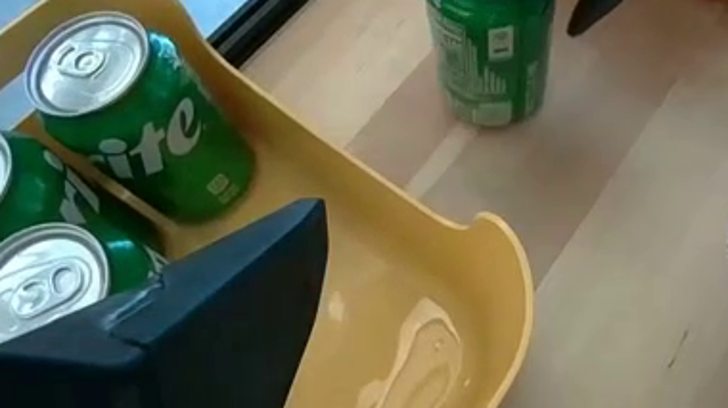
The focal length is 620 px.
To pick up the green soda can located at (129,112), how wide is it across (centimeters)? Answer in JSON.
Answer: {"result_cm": 6}
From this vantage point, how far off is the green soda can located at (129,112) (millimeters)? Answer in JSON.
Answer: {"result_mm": 264}
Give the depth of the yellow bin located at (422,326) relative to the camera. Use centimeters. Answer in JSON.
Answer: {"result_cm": 32}
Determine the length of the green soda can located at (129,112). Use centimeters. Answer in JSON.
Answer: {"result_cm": 12}
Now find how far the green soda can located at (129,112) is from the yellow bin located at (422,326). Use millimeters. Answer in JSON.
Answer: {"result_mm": 174}
